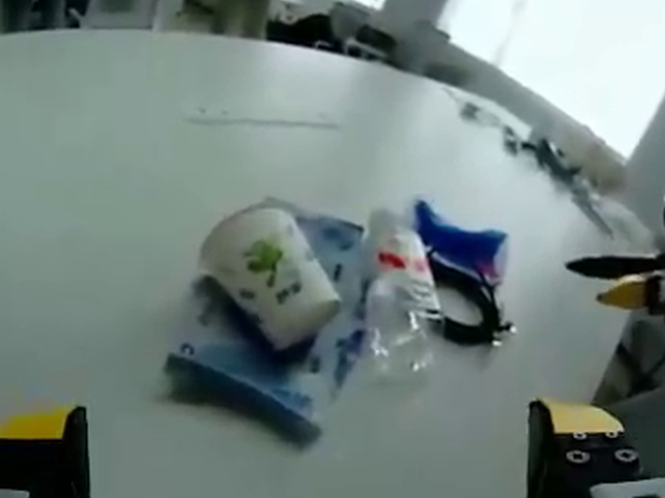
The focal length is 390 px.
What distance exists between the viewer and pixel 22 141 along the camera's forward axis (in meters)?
0.328

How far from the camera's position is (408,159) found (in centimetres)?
65.9

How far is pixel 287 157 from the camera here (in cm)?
49.9

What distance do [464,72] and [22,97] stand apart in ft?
9.133

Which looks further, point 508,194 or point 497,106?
point 497,106

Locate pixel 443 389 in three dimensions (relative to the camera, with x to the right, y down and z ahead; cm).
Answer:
(9.2, 11.4, 29.5)

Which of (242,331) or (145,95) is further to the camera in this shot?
(145,95)

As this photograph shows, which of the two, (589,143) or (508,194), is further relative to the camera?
(589,143)

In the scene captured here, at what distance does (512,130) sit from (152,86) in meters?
1.283

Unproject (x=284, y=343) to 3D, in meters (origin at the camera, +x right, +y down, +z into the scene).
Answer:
(-0.030, 0.059, 0.236)

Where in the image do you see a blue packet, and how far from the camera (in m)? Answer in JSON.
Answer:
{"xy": [256, 367], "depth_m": 0.240}

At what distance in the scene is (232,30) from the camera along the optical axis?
322.5cm

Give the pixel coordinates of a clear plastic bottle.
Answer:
[402,303]

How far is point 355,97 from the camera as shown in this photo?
2.792 ft

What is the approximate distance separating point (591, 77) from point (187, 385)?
266.4cm

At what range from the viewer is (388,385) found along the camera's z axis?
27.9 cm

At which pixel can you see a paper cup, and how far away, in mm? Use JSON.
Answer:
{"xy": [273, 272], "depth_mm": 231}

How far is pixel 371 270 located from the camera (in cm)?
32.3

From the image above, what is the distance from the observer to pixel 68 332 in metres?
0.209

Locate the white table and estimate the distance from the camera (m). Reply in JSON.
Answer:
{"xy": [41, 197], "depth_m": 0.283}

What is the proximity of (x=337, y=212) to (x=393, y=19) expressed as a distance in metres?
3.171
